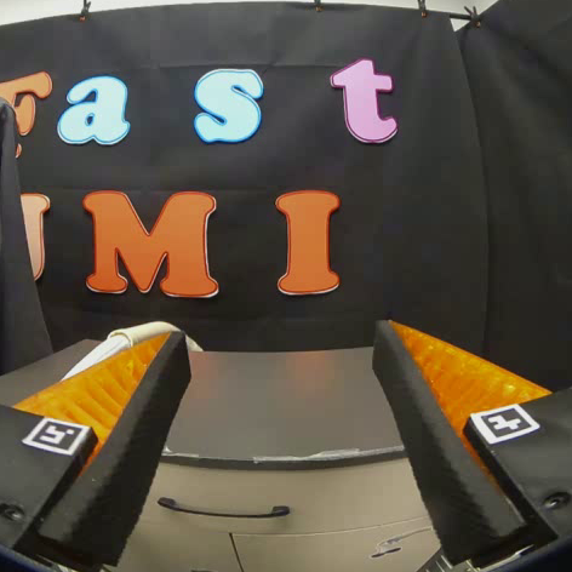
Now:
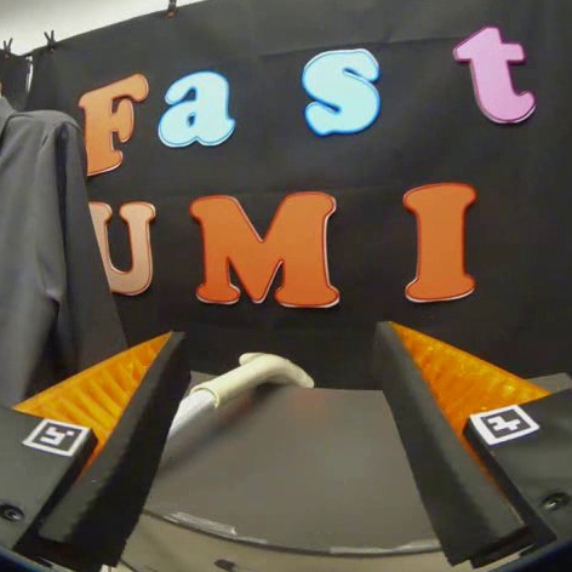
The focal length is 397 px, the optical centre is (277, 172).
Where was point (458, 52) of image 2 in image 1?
[334, 79]
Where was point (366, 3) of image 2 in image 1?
[261, 28]
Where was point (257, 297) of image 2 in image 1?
[143, 287]
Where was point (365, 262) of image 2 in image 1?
[241, 257]
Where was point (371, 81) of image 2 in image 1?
[255, 99]
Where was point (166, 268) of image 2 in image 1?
[58, 258]
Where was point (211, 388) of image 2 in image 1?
[122, 335]
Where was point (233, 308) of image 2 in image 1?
[120, 297]
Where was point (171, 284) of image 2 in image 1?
[62, 273]
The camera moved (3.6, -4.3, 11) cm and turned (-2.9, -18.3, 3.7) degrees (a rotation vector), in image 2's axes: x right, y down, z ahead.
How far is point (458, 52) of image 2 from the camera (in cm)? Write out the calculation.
Match in image 1: (334, 79)
Lens distortion: too large to triangulate
Depth by eye: about 92.9 cm
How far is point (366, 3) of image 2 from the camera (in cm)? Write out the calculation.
Match in image 1: (261, 28)
Lens distortion: too large to triangulate
Depth by eye: about 102.8 cm
